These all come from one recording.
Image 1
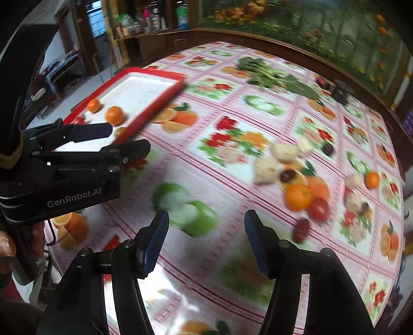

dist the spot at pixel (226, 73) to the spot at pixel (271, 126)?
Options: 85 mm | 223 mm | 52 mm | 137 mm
223 mm

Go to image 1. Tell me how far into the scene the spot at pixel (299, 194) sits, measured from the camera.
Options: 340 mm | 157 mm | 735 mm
157 mm

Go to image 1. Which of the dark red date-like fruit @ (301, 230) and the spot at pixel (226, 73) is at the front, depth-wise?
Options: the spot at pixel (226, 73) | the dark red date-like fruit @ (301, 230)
the dark red date-like fruit @ (301, 230)

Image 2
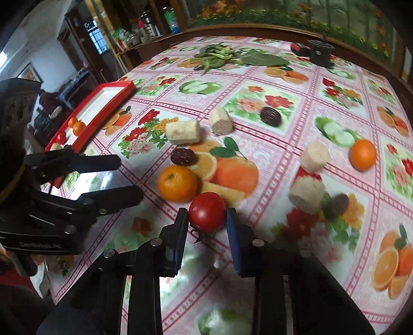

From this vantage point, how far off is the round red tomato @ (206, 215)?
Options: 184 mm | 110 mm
110 mm

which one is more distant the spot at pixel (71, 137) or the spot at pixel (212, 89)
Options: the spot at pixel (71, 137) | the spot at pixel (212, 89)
the spot at pixel (71, 137)

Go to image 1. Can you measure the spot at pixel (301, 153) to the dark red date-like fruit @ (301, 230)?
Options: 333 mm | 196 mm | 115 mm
115 mm

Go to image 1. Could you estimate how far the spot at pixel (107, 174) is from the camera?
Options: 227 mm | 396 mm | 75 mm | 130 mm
75 mm

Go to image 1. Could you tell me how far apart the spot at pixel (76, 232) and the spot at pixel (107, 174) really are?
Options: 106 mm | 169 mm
169 mm

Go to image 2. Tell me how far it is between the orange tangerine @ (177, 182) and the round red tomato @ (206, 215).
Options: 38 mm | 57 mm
38 mm

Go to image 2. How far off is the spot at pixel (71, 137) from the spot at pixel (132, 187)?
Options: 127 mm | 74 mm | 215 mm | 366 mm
366 mm

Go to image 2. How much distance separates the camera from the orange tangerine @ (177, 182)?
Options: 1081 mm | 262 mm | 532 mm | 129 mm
129 mm

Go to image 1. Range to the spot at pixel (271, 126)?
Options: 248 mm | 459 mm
248 mm

